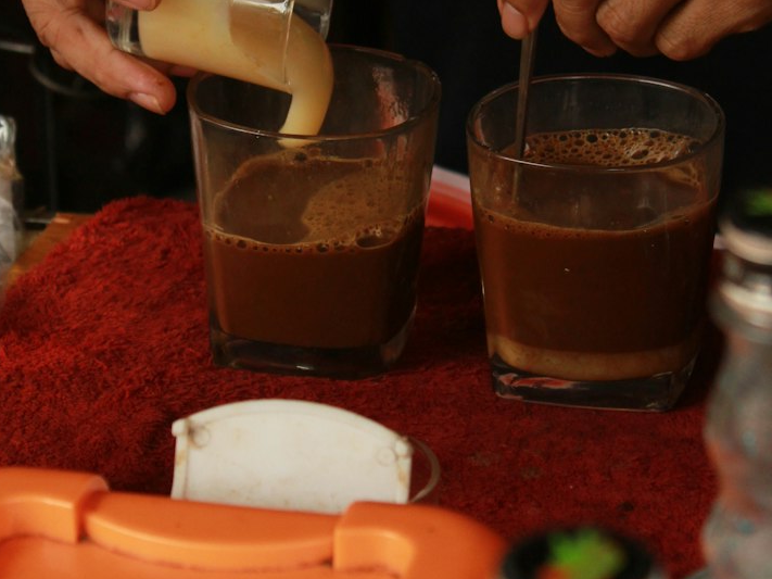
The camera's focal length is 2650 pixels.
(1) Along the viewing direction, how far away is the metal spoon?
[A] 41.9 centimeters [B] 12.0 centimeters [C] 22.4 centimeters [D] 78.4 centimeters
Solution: D
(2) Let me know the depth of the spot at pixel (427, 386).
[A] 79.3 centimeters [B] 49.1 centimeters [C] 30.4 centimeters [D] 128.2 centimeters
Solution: A
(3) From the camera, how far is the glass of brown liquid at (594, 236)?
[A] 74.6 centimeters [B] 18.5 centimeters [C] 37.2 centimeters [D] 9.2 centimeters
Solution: A
